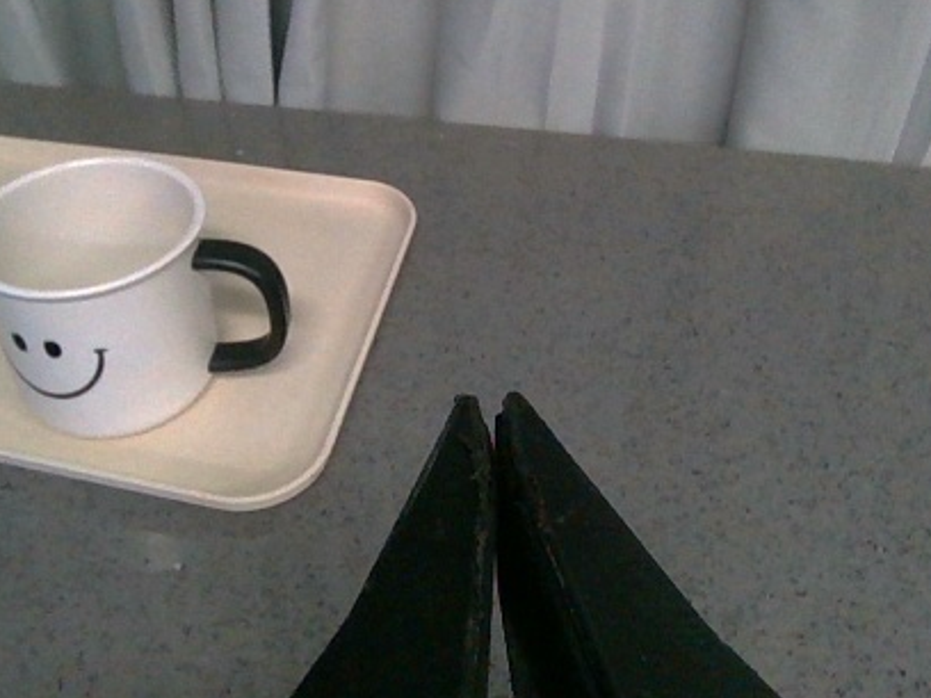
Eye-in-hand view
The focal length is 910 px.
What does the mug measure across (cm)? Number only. 9.1
